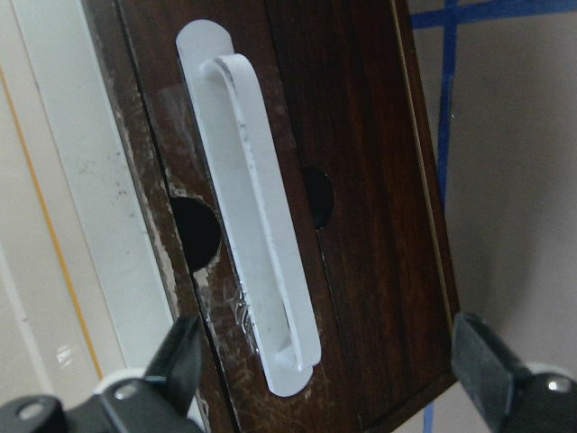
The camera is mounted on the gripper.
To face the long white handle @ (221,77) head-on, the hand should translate five centimetres to the left and nine centimetres up.
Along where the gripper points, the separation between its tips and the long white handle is six centimetres.
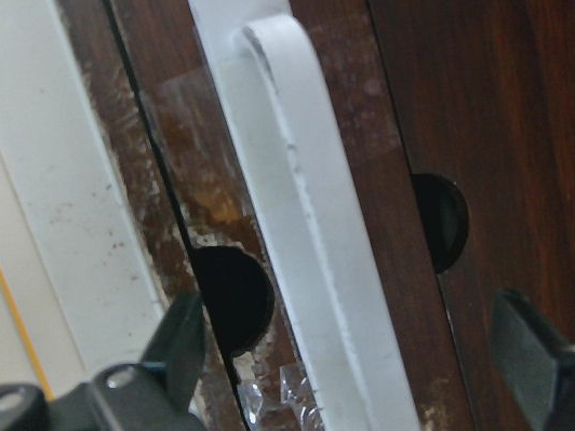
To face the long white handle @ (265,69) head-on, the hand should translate two centimetres to the left and seven centimetres up.
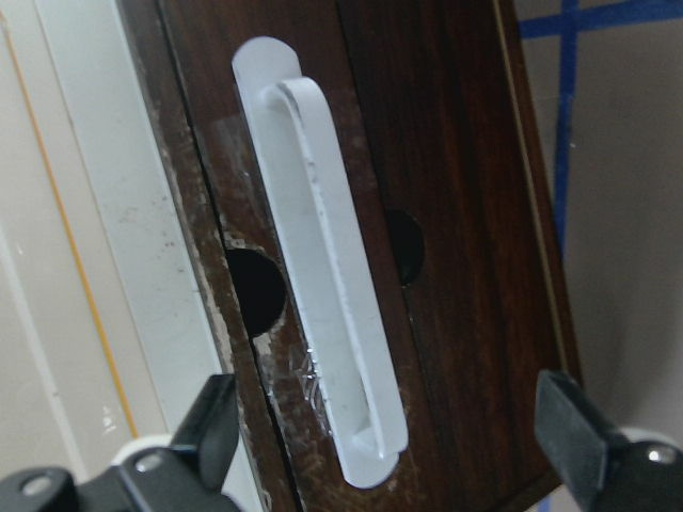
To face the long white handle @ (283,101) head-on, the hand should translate four centimetres to the left and nine centimetres up.
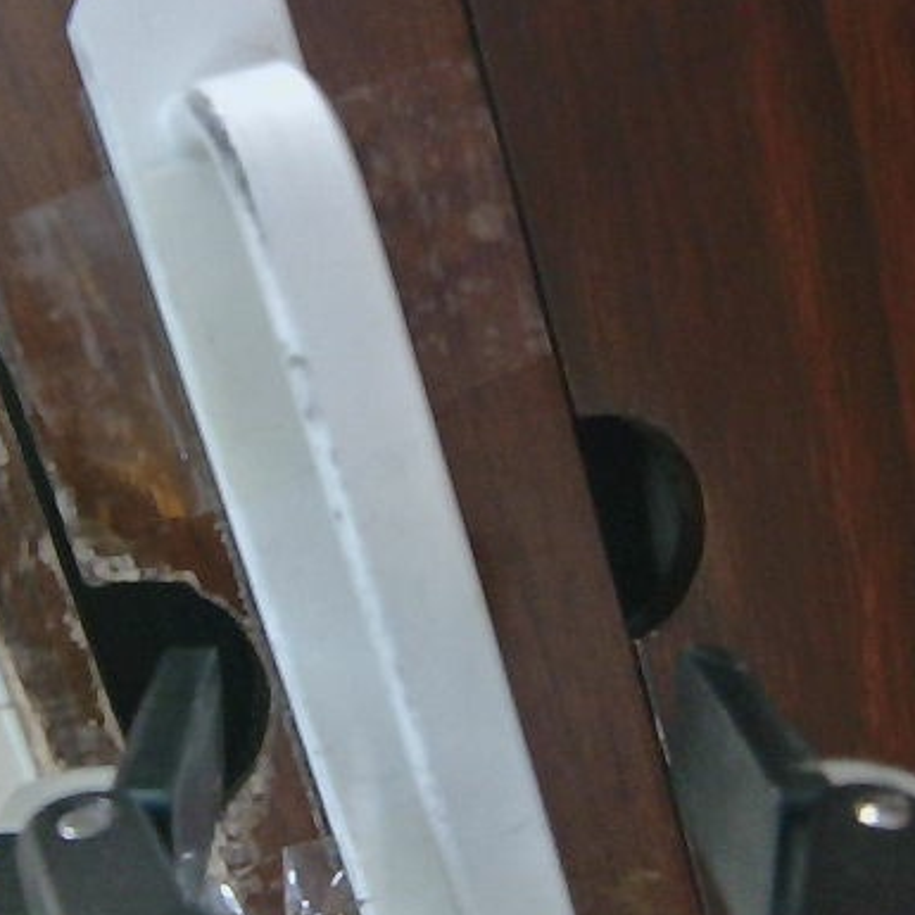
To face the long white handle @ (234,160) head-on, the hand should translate three centimetres to the left and seven centimetres up.
